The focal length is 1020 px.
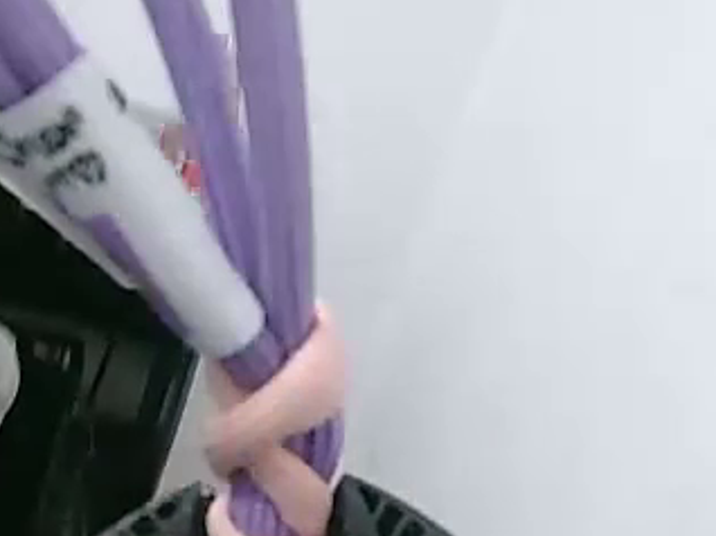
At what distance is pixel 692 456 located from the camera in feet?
2.523

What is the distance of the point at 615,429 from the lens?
0.843m

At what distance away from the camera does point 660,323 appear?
82.4 centimetres

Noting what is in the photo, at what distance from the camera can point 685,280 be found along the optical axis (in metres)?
0.812

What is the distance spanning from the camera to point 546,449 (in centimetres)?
90.9

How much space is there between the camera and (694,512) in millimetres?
754

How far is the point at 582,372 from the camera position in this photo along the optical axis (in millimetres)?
890

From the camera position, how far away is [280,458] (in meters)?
0.115

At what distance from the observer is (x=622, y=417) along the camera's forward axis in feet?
2.750
